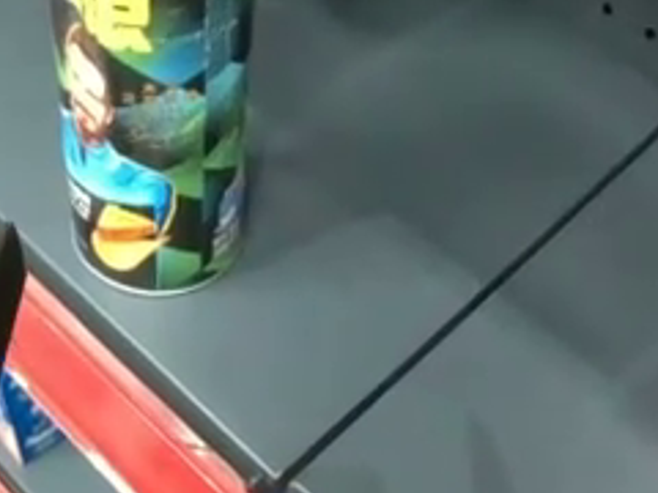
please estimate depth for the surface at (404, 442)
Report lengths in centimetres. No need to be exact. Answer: Somewhere near 30 centimetres.
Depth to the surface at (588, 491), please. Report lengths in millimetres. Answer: It's roughly 298 millimetres from the lens.
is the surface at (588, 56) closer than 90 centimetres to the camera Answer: yes
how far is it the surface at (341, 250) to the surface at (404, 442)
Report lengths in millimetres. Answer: Looks like 86 millimetres.
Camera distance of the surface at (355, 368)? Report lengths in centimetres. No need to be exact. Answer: The depth is 32 centimetres.
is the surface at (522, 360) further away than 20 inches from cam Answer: no
